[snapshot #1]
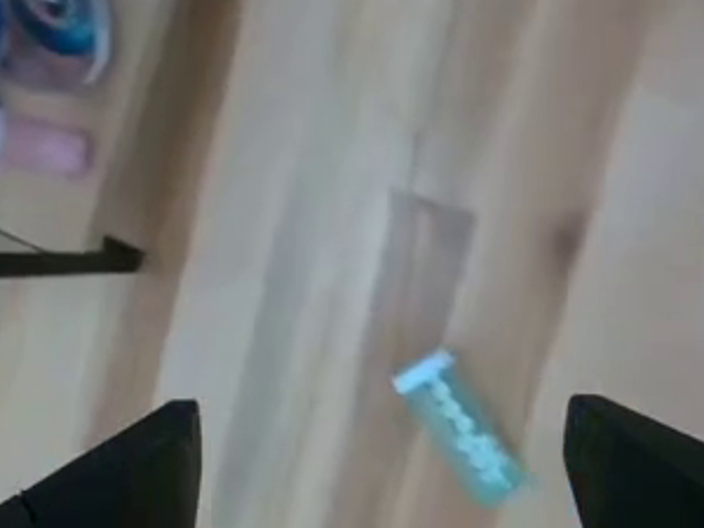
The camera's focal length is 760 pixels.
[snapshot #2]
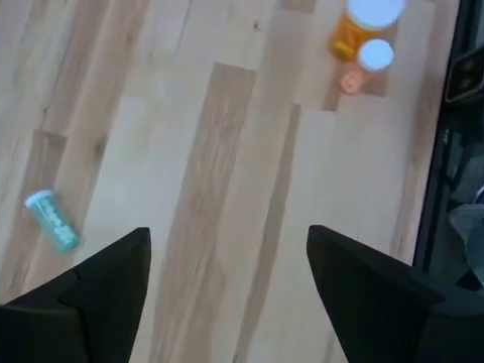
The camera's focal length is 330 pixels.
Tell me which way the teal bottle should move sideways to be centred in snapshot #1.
left
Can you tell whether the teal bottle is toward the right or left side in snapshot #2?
left
